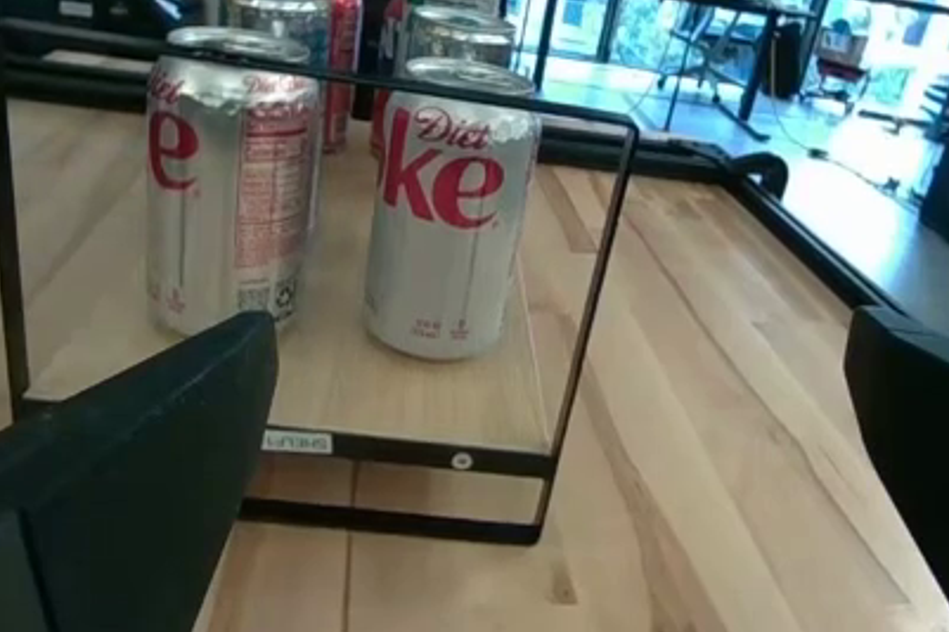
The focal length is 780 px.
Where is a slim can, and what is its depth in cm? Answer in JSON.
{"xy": [235, 129], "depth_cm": 28.4}
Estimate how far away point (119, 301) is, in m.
0.337
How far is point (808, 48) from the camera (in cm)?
423.2
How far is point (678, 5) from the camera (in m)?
4.087
